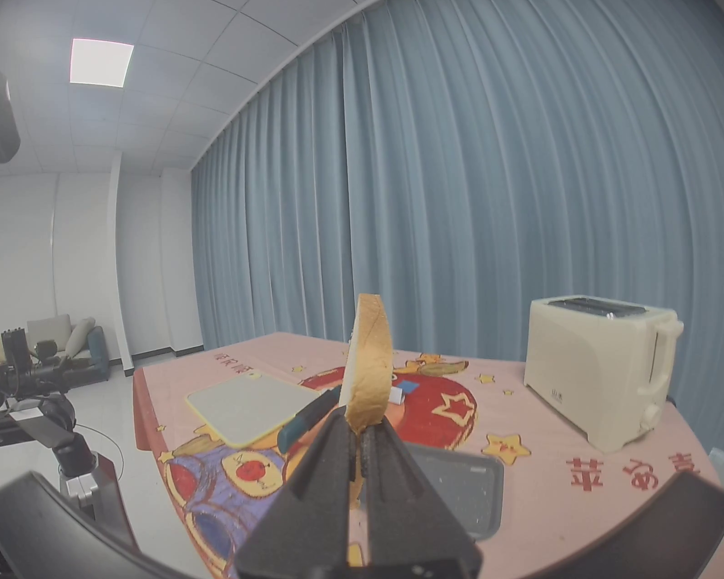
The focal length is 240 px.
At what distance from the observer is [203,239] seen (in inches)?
104.06

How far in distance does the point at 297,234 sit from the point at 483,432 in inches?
58.68

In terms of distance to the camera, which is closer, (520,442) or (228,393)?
(520,442)

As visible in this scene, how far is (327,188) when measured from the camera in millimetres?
1301

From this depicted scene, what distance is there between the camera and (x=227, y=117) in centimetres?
202.7

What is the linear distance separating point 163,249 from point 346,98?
319.9 centimetres

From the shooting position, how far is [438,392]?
392 millimetres

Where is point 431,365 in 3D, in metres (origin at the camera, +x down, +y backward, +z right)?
(0.173, -0.511, 0.158)

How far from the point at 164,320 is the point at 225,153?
7.975 ft

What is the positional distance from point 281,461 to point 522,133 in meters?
1.141

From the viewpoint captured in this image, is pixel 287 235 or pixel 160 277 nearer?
pixel 287 235

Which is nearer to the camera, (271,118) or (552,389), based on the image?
(552,389)

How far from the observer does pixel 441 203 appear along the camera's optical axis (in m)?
0.926

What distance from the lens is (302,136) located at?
4.586ft

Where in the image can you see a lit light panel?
(102,62)

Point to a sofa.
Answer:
[51,326]

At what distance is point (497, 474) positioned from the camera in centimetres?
18.6

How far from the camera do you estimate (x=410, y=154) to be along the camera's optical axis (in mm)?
965

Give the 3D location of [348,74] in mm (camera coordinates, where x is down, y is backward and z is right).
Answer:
(-1248, -1076, -79)
